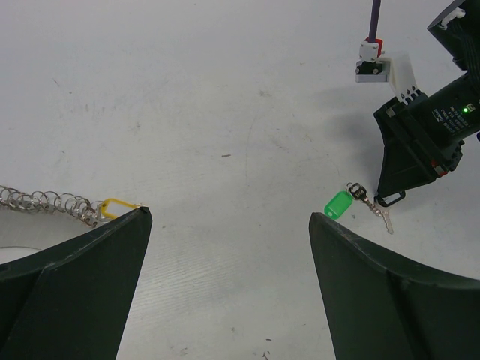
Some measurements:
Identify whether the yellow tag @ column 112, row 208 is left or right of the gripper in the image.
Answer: left
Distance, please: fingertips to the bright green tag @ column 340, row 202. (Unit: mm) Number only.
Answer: 276
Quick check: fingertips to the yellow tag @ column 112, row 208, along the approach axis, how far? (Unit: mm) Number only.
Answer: 108
